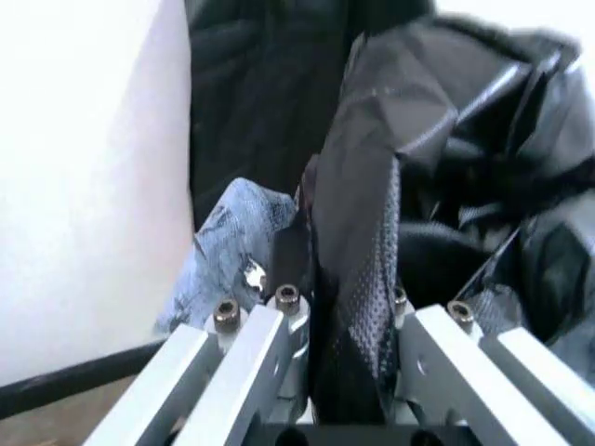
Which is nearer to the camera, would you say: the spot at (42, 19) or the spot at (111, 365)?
The spot at (42, 19)
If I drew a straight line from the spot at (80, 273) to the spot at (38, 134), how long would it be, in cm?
Around 14.9 cm
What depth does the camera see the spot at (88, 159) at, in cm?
Around 31.0 cm
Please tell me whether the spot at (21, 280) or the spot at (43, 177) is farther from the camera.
The spot at (21, 280)
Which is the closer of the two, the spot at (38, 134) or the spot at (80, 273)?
The spot at (38, 134)
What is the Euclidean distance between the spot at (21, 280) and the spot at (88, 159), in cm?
Around 15.4 cm
